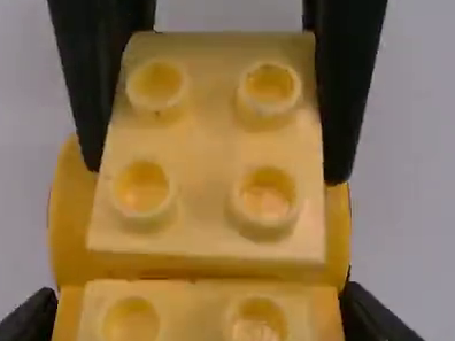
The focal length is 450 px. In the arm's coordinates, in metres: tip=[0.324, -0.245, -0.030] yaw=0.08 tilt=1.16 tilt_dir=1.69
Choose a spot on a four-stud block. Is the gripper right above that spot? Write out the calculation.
Four-stud block: at (209, 156)
Where the gripper would land: (198, 310)
Gap right in the picture ≈ 0.007 m
Gap up in the picture ≈ 0.006 m
Picture right, in the arm's axes = (cos(yaw), sin(yaw)) = (cos(0.08), sin(0.08)) = (0.997, 0.080)
Picture up, in the arm's axes = (-sin(yaw), cos(yaw)) = (-0.080, 0.997)
Move = gap right × picture right + gap up × picture up = 0.007 × (0.997, 0.080) + 0.006 × (-0.080, 0.997) = (0.006, 0.007) m
New position = tip + move = (0.324, -0.245) + (0.006, 0.007) = (0.330, -0.238) m
Distance to move = √(0.006² + 0.007²) = 0.009 m
Lined up (within 0.02 m)? 0.009 < 0.02, so yes
